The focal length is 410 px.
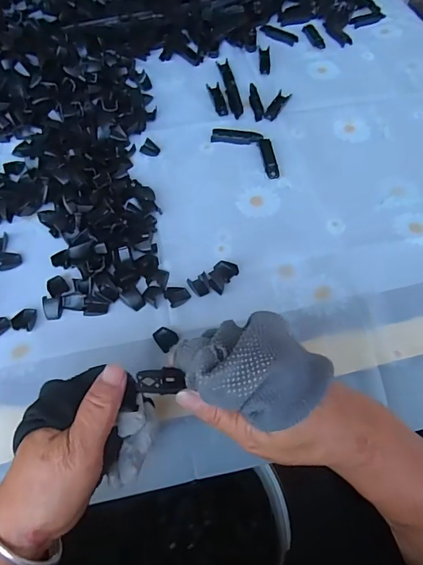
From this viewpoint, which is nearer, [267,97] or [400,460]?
[400,460]

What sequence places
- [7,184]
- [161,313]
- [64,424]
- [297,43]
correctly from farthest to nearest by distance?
[297,43] > [7,184] > [161,313] > [64,424]

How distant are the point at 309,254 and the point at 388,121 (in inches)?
9.64

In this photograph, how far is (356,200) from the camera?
1.495 feet

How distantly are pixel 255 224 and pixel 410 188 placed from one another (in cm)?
18.5

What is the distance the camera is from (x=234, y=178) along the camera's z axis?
18.91 inches

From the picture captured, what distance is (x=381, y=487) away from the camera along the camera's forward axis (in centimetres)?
25.5

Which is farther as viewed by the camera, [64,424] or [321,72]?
[321,72]

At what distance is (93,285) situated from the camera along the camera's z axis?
0.406 metres

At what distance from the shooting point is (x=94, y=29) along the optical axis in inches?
23.65

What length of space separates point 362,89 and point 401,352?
15.22 inches

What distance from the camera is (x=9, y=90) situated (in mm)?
519

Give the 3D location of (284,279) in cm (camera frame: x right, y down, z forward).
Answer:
(7.4, -0.3, 41.1)

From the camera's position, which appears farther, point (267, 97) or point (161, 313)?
point (267, 97)

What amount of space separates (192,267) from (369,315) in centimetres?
17.9

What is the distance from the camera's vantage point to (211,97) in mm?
552

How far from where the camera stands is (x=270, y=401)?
23.3 centimetres

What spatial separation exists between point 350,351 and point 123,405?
0.210 metres

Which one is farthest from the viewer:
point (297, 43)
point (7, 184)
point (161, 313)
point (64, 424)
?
point (297, 43)

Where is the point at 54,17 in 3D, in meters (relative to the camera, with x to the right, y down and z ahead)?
(-0.229, -0.386, 0.592)

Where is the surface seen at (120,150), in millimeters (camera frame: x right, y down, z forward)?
(-113, -164, 502)

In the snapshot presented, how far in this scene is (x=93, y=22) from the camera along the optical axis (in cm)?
61.0

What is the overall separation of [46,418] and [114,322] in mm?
157
